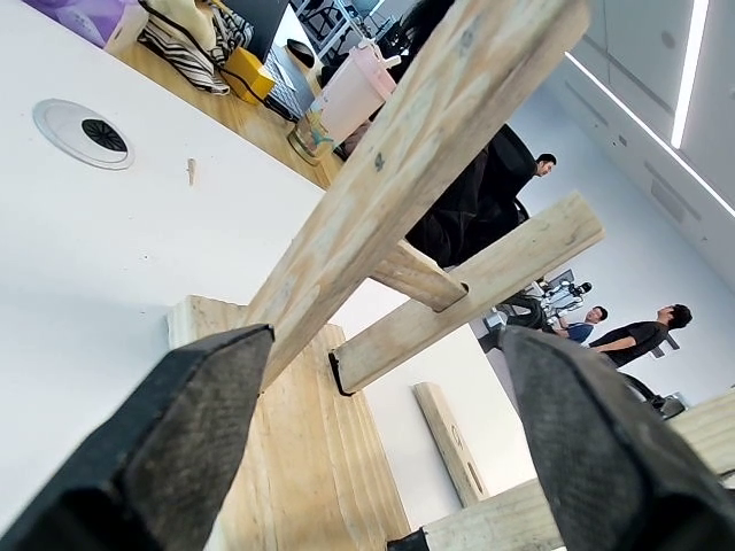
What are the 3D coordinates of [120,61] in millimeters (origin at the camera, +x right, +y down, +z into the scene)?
(-235, -218, 314)

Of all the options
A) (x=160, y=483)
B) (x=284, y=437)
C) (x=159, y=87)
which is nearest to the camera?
(x=160, y=483)

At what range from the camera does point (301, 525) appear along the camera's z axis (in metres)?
0.183

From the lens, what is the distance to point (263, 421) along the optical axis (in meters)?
0.200

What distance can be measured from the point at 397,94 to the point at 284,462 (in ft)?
0.622

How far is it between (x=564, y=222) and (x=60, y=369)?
284mm

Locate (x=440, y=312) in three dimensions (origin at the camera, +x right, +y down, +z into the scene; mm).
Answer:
(44, 8, 248)

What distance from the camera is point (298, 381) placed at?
0.782ft

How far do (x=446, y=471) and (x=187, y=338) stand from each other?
29.9cm

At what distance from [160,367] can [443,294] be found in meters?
0.182

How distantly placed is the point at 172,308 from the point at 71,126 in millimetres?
152

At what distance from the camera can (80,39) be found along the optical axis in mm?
287

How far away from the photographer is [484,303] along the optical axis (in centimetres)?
24.1

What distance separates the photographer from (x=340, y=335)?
31.4cm

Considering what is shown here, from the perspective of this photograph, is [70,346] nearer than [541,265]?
Yes

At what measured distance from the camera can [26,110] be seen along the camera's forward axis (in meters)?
0.216

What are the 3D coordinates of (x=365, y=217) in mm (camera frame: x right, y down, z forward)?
(-4, -30, 125)

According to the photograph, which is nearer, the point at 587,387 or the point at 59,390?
the point at 587,387

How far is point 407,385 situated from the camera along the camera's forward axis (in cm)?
40.6

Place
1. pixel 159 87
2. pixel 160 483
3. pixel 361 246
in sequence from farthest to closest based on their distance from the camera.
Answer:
pixel 159 87
pixel 361 246
pixel 160 483

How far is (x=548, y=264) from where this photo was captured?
8.96 inches

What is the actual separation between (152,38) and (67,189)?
29.7 cm
